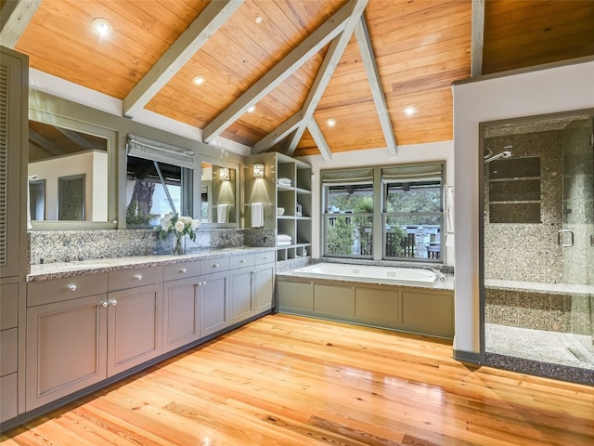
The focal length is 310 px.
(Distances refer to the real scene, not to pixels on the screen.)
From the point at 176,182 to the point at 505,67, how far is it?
3.72 metres

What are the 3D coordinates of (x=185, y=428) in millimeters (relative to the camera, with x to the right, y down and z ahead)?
(-680, 1250, 1896)

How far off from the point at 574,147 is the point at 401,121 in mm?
1867

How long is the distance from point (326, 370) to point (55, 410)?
6.42ft

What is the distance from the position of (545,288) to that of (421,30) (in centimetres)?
309

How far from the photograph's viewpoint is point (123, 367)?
2.45 meters

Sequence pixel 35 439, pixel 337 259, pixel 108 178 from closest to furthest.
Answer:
pixel 35 439 < pixel 108 178 < pixel 337 259

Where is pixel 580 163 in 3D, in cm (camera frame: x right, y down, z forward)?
(279, -58, 307)

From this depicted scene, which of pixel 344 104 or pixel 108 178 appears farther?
pixel 344 104

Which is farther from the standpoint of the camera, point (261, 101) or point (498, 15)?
point (261, 101)

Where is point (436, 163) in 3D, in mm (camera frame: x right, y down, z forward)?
(2022, -853, 4516)

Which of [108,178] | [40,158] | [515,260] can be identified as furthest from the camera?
[515,260]

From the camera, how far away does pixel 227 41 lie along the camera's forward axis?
2.91 meters

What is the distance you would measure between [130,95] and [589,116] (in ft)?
13.3

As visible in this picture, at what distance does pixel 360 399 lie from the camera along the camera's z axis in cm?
224

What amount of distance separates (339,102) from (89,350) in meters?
3.77

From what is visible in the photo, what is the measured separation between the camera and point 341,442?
1.79m

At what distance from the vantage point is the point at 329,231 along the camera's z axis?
17.6 ft

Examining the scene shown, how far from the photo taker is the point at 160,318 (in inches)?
108

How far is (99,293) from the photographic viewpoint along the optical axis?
2.26 m

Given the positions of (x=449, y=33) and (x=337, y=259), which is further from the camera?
(x=337, y=259)

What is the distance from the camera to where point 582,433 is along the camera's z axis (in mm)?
1880

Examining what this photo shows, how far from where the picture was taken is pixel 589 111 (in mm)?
2473
